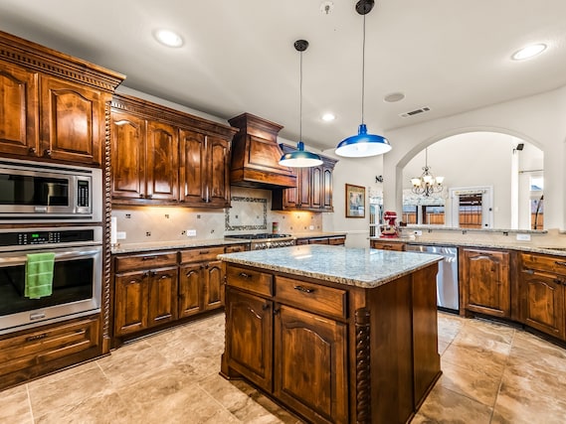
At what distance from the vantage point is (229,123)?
429cm

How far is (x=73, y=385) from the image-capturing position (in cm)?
207

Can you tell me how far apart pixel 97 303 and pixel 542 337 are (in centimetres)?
426

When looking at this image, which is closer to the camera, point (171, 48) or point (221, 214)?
point (171, 48)

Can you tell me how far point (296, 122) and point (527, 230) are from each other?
339 centimetres

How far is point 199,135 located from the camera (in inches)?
140

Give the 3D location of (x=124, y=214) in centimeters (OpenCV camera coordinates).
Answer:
(-180, 3, 321)

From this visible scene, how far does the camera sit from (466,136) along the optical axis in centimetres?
775

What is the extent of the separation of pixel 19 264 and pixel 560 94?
17.9 ft

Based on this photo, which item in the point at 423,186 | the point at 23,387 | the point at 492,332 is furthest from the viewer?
the point at 423,186

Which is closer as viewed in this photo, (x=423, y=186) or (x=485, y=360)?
(x=485, y=360)

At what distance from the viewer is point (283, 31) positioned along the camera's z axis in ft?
7.33

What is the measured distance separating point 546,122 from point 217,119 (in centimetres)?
422

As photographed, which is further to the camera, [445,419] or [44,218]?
[44,218]

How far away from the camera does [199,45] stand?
242cm

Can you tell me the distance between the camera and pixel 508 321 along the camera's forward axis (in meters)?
3.11

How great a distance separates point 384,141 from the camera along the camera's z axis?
6.51 ft

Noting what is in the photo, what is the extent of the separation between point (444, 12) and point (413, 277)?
1.92 metres

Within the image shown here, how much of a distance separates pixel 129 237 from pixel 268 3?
274cm

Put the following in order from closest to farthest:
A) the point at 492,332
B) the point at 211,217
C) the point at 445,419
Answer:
1. the point at 445,419
2. the point at 492,332
3. the point at 211,217

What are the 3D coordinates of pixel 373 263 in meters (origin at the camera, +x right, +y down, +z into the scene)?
(0.58, 0.33, 1.76)

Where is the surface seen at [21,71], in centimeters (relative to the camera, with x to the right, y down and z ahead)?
(-195, -104, 210)

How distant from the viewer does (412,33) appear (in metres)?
2.24
